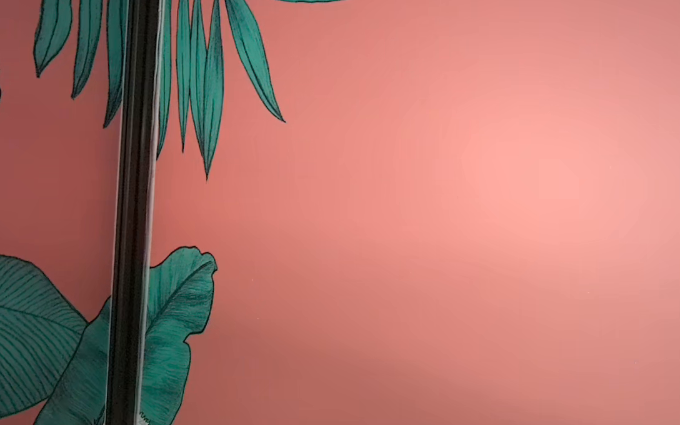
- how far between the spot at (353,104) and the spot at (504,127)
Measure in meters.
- About 0.151 meters apart.
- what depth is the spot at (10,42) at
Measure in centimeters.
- Approximately 49.0 centimeters.
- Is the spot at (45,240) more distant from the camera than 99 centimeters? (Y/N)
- N
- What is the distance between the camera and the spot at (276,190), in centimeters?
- 47.9 centimeters or so.
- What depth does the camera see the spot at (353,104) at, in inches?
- 16.9 inches or so.
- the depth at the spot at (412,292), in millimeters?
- Roughly 375 millimeters.
